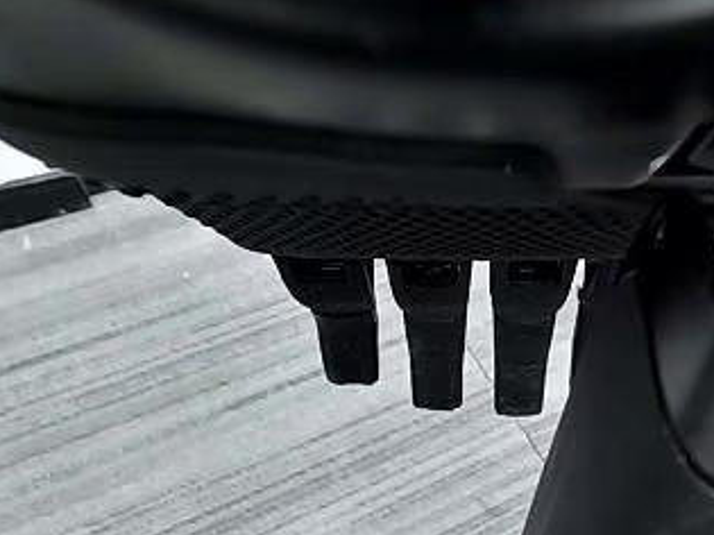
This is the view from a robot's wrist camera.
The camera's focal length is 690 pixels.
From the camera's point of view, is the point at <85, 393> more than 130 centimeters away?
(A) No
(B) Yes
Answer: A
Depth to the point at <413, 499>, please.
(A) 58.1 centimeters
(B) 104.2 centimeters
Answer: A
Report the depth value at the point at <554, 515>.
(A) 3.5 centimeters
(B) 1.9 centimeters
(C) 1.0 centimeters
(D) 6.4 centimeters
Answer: D
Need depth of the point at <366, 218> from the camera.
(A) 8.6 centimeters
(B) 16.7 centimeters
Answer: A
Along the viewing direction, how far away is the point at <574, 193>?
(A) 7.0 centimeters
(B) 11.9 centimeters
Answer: A
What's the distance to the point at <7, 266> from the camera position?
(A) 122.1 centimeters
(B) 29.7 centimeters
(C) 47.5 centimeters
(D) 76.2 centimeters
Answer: D
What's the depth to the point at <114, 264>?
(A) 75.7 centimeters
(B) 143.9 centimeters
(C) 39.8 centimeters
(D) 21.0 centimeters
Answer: A
